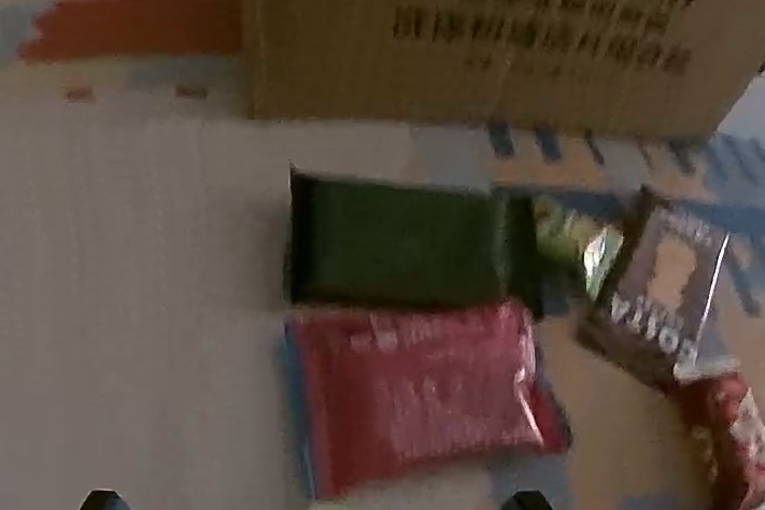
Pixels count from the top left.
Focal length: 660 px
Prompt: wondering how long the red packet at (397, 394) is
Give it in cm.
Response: It measures roughly 7.4 centimetres.

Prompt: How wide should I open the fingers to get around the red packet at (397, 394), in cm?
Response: I'd put it at 4.6 centimetres.

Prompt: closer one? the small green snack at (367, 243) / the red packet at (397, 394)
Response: The red packet.

